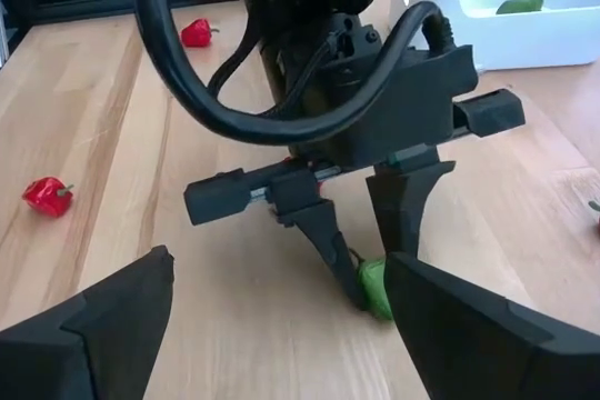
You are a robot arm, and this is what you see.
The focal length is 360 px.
Prompt: Is the white tray near (551, 38) closest to the left or right edge of the photo?
Response: Right.

Prompt: Which direction of camera yaw, left or right, would take the pepper near (47, 196) farther from the middle of the image?
Response: Right.

